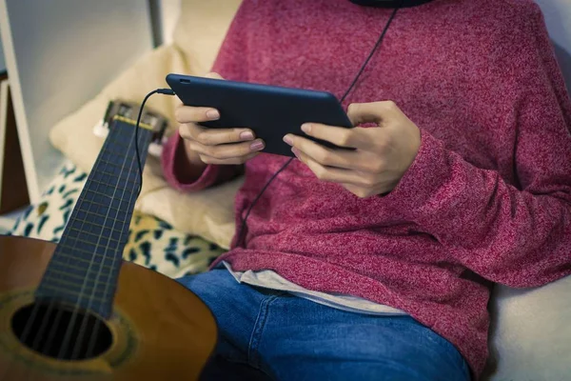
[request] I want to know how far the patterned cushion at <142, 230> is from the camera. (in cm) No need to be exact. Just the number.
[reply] 145
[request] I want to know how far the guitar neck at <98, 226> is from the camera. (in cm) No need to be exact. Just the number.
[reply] 109
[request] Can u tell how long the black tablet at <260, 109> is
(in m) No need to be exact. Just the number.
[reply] 0.21
